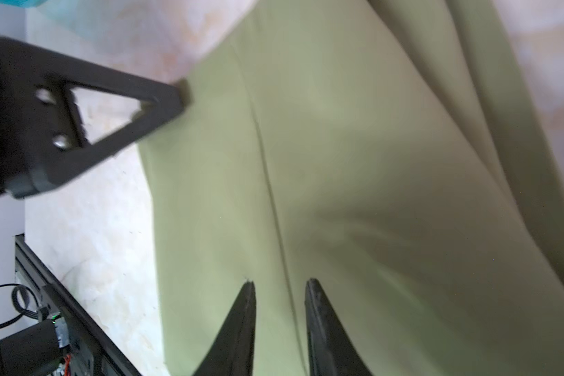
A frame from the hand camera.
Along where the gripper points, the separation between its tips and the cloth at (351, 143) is 0.038 m.
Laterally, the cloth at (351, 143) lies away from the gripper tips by 0.031 m to the right.
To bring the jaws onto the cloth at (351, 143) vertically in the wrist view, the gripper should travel 0.048 m up.
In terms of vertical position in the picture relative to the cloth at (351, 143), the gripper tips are further down.
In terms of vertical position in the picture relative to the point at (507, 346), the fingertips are further up.
